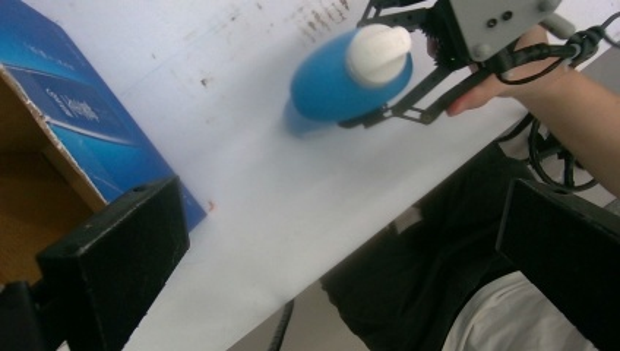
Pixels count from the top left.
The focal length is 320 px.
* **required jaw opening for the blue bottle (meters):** 0.049
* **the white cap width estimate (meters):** 0.032
